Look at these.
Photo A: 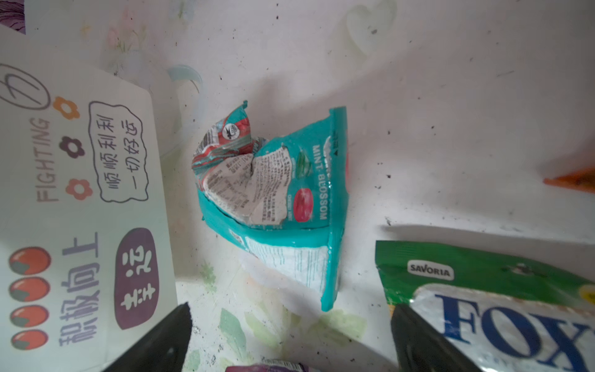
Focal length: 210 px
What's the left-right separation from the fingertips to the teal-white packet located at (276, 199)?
Close to 0.7 centimetres left.

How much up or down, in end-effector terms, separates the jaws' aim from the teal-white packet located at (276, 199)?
Jog 3.2 centimetres up.

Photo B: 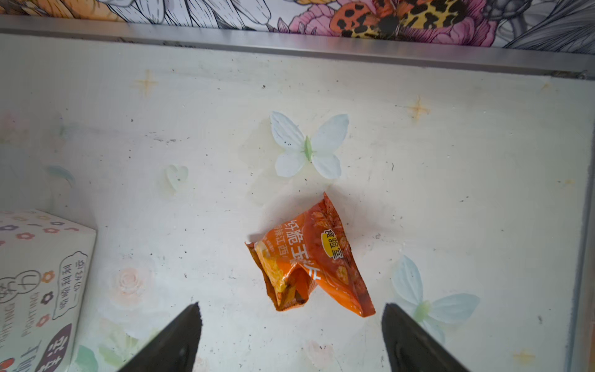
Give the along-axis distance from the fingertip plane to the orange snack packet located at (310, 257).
Still 9.5 centimetres.

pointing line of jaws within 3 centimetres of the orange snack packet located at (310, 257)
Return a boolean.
false

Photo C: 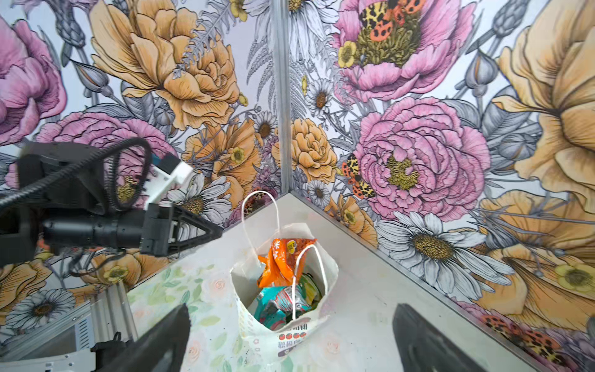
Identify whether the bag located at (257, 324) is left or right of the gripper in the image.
Left!

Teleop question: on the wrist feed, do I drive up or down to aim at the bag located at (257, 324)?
Nudge it down.

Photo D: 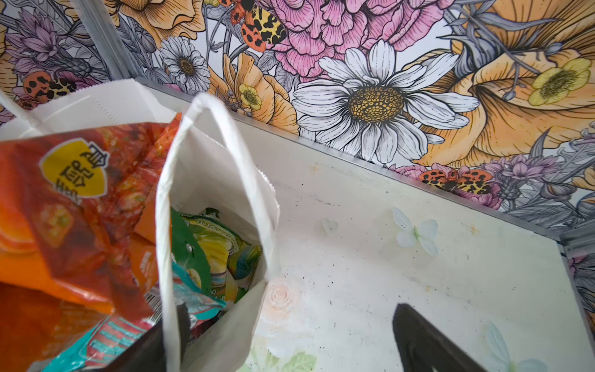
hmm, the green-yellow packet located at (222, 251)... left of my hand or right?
Easy: left.

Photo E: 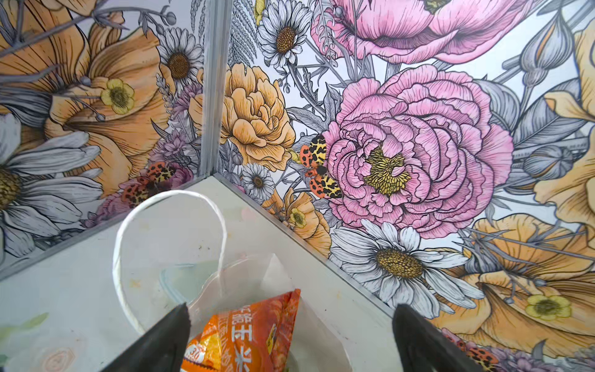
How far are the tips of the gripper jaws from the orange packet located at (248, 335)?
Estimated at 11.1 centimetres.

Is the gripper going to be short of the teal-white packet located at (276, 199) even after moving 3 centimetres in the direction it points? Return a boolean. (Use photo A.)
true

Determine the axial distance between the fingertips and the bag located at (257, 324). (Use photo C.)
Approx. 16.5 centimetres.

